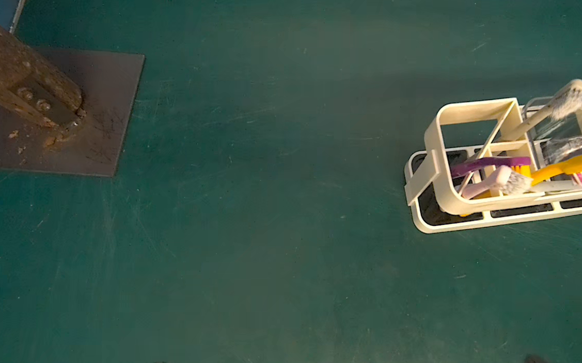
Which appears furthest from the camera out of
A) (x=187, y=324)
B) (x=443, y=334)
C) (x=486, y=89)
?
(x=486, y=89)

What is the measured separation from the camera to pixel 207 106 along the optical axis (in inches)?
15.84

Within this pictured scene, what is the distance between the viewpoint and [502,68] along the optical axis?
386 mm

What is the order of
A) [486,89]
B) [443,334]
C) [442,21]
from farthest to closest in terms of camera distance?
[442,21] > [486,89] > [443,334]

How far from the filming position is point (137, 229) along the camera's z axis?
37.1 centimetres

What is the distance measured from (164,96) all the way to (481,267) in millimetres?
381

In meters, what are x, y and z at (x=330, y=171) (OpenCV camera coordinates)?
(0.045, -0.009, 0.369)

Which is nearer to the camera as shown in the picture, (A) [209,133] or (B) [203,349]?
(B) [203,349]

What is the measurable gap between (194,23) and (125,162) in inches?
6.82

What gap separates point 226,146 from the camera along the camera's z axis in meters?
0.387

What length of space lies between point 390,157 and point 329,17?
0.186m

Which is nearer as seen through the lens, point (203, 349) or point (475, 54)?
point (203, 349)

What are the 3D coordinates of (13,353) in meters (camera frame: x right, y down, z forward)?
(-0.240, 0.141, 0.351)

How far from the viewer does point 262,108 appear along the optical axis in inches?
15.63

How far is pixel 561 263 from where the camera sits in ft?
1.053

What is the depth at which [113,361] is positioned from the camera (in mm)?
340

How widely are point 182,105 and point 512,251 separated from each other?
15.12 inches

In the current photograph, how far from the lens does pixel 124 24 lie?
0.442m

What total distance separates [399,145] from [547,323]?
21.9 centimetres

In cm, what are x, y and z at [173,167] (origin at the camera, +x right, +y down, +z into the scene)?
(-11.9, -1.4, 38.6)

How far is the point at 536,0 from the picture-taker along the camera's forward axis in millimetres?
409

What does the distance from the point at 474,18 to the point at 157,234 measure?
440 millimetres

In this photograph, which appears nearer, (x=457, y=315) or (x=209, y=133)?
(x=457, y=315)
